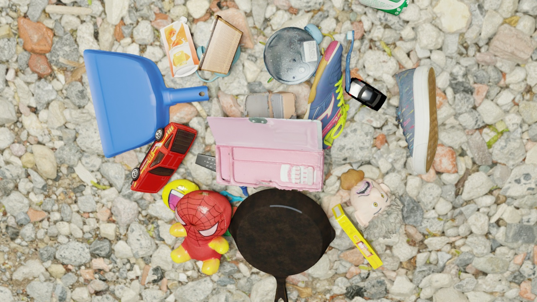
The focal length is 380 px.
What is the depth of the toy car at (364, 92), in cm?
83.6
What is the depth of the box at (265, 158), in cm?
79.4
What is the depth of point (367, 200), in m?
0.823
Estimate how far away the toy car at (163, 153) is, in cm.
86.9
